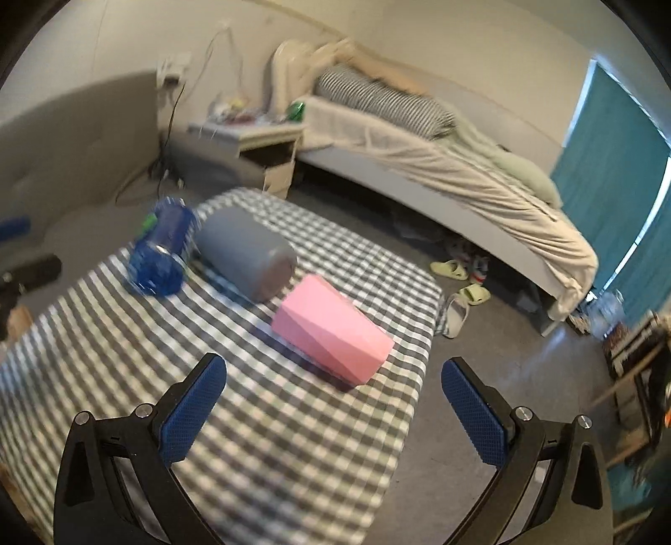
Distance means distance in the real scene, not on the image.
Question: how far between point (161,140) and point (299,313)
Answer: 101.7 centimetres

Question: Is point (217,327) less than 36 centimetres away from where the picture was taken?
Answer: Yes

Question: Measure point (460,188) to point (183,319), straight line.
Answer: 123.2 centimetres

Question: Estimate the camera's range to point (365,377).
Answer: 20.2 centimetres

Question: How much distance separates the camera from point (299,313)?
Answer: 20.5 centimetres

